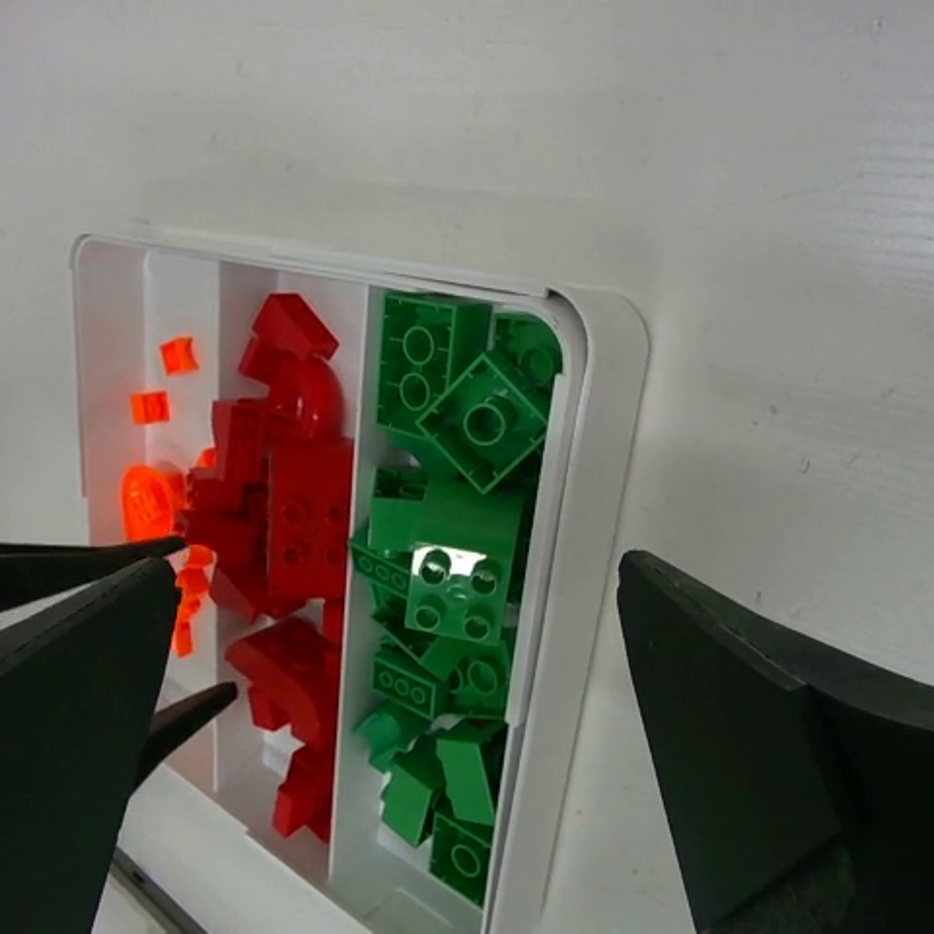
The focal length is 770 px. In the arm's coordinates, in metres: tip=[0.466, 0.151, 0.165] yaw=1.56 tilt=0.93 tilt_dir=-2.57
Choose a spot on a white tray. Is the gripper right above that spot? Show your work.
White tray: at (604, 487)
Going straight down, the gripper lands at: (649, 482)
Gap right in the image ≈ -0.009 m
Gap up in the image ≈ 0.000 m
Image right, in the arm's axes = (cos(yaw), sin(yaw)) = (cos(1.56), sin(1.56)) = (0.011, 1.000)
Image up, in the arm's axes = (-sin(yaw), cos(yaw)) = (-1.000, 0.011)
Move = gap right * image right + gap up * image up = -0.009 * (0.011, 1.000) + 0.000 * (-1.000, 0.011) = (0.000, -0.009) m
Target = tip + move = (0.466, 0.151) + (0.000, -0.009) = (0.466, 0.142) m
Distance to move = sqrt(0.000^2 + (-0.009)^2) = 0.009 m
Lined up (within 0.02 m)? 0.009 < 0.02, so yes
